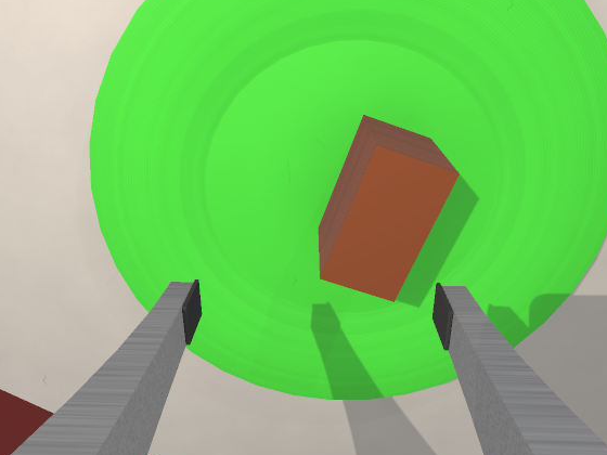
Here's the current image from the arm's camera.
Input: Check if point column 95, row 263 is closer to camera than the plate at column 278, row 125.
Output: nope
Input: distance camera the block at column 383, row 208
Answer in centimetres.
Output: 20.8cm
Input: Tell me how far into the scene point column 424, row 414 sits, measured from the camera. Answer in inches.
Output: 13.1in
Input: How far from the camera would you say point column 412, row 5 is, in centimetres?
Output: 21.9cm
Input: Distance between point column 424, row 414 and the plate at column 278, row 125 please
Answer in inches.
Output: 8.4in
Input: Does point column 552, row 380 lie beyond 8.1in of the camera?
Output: yep
